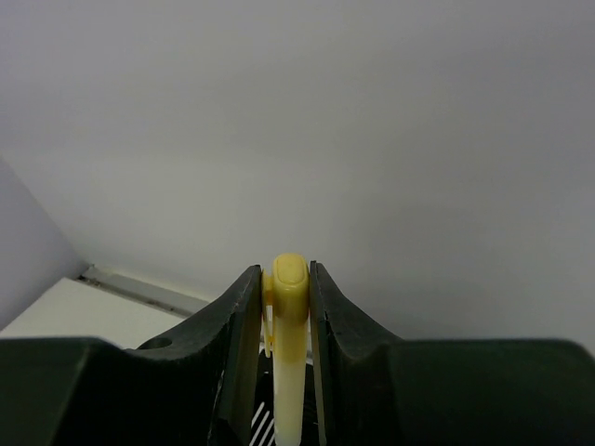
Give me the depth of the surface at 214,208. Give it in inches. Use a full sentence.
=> Looking through the camera, the surface at 214,208 is about 14.3 inches away.
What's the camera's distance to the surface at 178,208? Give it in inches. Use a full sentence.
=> The camera sees the surface at 178,208 at a depth of 15.5 inches.
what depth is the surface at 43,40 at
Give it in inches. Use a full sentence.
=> The surface at 43,40 appears at a camera distance of 12.7 inches.
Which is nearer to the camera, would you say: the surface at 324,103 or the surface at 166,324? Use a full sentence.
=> Of the surface at 324,103 and the surface at 166,324, the shallower in depth is the surface at 324,103.
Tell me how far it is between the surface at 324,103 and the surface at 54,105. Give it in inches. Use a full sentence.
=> A straight line from the surface at 324,103 to the surface at 54,105 would be 12.3 inches long.
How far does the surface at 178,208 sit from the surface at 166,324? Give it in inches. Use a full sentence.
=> The real-world distance between the surface at 166,324 and the surface at 178,208 is approximately 6.6 inches.
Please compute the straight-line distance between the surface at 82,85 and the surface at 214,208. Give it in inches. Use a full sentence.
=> The surface at 82,85 and the surface at 214,208 sit about 6.5 inches from each other.
